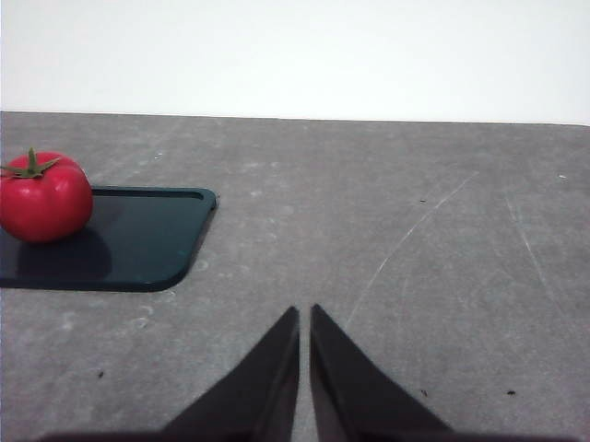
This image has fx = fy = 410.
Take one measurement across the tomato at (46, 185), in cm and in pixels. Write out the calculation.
Physical size ≈ 8.0 cm
Endpoints: (46, 152), (46, 241)
Apparent size = 241 − 152 = 89 px
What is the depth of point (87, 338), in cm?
27.8
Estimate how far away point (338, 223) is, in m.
0.413
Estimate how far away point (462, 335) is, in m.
0.286
